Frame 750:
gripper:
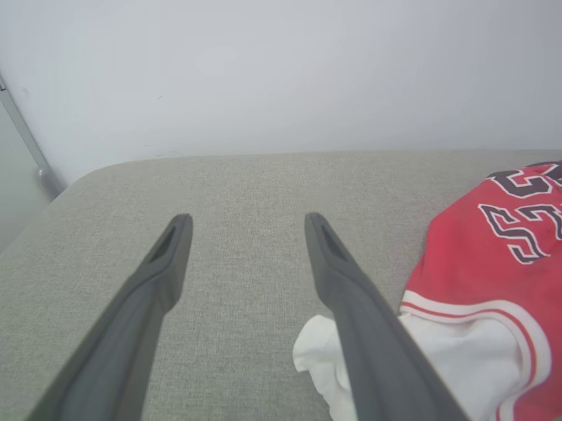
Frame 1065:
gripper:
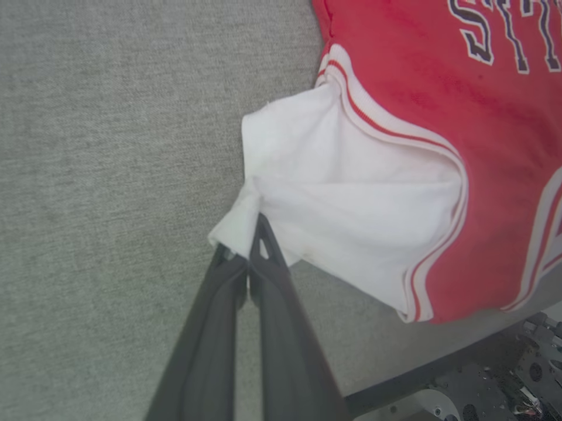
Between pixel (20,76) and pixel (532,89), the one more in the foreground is pixel (20,76).
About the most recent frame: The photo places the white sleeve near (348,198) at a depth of 5.5 inches.
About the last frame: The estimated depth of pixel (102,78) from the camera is 4.7 inches.
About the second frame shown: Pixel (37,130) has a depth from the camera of 4.4 inches.
